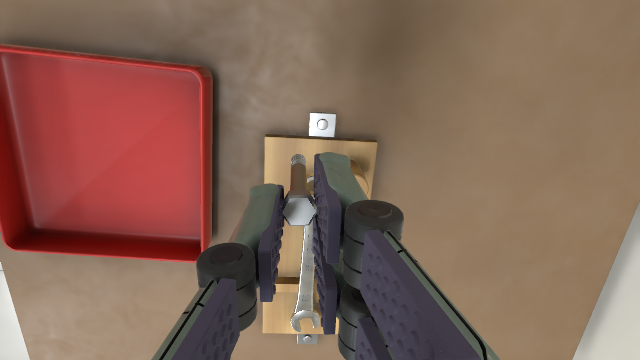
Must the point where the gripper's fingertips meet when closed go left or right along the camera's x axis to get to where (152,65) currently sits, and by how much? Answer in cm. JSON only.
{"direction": "left", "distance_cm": 11.5}

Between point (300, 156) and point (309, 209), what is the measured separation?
0.06 meters

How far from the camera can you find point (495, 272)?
0.38 m

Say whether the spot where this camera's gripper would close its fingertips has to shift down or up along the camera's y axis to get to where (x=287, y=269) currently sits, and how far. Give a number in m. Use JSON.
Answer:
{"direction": "down", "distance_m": 0.074}

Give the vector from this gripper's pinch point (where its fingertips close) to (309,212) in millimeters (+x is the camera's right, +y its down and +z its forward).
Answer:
(4, -4, 7)

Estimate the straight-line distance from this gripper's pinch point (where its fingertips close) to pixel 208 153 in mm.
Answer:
197

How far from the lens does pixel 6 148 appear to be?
0.975 ft

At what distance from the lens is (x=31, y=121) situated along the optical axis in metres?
0.30

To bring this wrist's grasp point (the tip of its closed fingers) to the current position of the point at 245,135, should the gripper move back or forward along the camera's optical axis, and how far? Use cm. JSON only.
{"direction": "forward", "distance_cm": 18.8}

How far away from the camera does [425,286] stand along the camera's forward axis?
0.06 metres

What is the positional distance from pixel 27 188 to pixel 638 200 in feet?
1.93

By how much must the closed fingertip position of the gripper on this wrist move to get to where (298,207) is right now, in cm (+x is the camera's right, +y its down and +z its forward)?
(0.0, -0.6, 0.6)

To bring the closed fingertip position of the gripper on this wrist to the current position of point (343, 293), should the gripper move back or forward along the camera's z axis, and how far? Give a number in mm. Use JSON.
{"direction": "back", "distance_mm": 30}

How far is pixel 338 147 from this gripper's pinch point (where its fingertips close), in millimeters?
192

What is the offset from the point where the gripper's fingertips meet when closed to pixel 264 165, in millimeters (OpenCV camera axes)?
(-42, -29, 189)

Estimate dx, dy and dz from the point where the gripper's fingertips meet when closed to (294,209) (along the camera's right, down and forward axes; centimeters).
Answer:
(-0.2, -0.5, 0.6)

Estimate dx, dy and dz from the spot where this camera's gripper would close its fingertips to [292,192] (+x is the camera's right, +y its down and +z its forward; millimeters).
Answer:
(-3, -12, 8)

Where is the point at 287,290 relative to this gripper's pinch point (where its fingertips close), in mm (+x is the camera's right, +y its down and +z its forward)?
(-25, 93, 224)

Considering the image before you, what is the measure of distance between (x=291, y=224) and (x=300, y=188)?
0.02 meters

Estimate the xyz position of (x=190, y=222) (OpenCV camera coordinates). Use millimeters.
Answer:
(-124, 41, 341)
